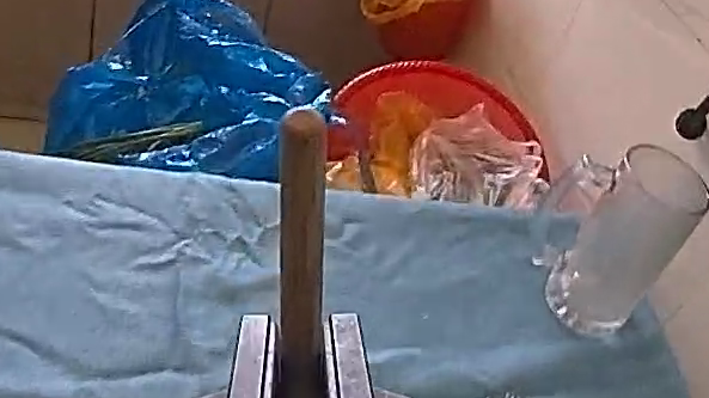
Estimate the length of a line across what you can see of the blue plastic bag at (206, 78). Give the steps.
Actual size: about 29.4 cm
Opposite edges: (88, 63), (329, 95)
Size in the image = sqrt((329 - 88)^2 + (95 - 63)^2) = 243 px
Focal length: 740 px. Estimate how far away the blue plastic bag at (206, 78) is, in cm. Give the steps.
Distance = focal length * actual size / size in the image = 740 * 29.4 / 243 = 89.5 cm
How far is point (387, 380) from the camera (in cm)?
50.2
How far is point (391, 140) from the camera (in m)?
1.017
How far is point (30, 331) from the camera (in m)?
0.461
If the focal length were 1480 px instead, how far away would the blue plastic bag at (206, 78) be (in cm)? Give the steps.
Distance = focal length * actual size / size in the image = 1480 * 29.4 / 243 = 179.1 cm
